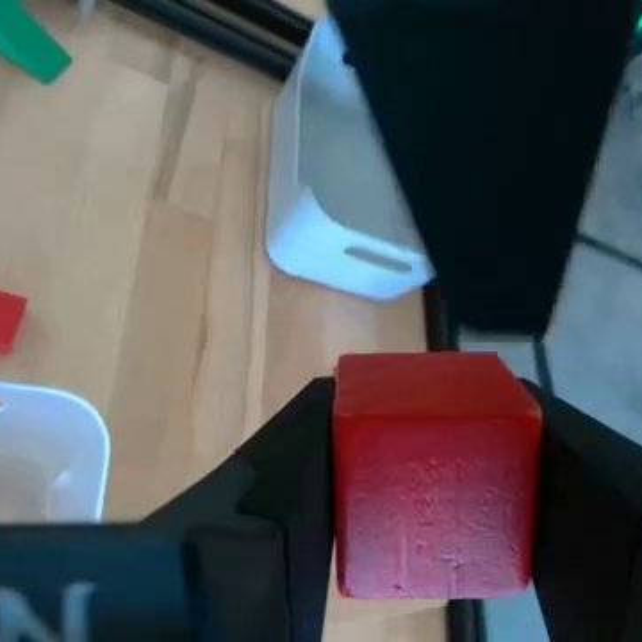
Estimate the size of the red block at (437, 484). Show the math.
Real size ≈ 4.1 cm
Endpoints: (437, 353), (437, 596)
Apparent size = 596 - 353 = 243 px
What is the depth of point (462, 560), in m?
0.090
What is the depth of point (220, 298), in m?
0.396
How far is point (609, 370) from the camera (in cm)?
213.8
